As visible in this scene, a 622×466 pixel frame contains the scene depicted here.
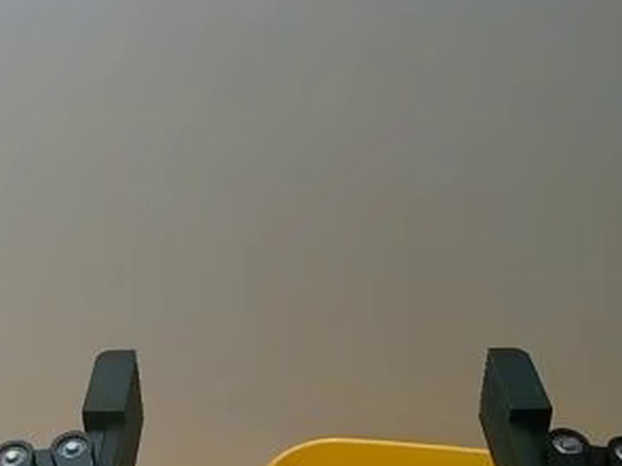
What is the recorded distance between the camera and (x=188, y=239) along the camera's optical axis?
41.1 centimetres

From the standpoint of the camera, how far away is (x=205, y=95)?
1.239 feet

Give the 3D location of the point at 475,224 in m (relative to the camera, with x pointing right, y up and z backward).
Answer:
(0.071, 0.004, -0.366)

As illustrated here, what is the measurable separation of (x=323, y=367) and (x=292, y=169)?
0.105 metres

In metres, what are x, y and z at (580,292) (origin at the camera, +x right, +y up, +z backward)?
(0.116, -0.025, -0.365)

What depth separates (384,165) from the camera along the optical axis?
1.204 ft

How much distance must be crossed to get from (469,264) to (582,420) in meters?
0.092

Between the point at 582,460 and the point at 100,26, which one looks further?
the point at 100,26

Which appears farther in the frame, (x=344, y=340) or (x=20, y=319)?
(x=20, y=319)

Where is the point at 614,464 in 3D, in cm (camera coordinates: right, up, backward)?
(5.3, -4.0, -14.8)

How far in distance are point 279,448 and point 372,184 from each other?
0.532 ft

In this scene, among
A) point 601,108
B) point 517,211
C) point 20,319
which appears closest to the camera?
point 601,108

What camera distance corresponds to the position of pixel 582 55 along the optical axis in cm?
32.6

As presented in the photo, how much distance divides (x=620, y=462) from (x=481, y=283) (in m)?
0.229

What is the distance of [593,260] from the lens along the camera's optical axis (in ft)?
1.174

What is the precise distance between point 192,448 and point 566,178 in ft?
0.827

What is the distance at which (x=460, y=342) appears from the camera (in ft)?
1.283

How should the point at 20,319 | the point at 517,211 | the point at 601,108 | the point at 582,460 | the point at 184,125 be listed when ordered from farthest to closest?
the point at 20,319 > the point at 184,125 > the point at 517,211 > the point at 601,108 > the point at 582,460

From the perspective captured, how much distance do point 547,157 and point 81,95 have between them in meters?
0.218

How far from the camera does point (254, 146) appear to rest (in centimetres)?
38.1

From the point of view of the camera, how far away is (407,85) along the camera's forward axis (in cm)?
35.0

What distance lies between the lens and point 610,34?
320 mm
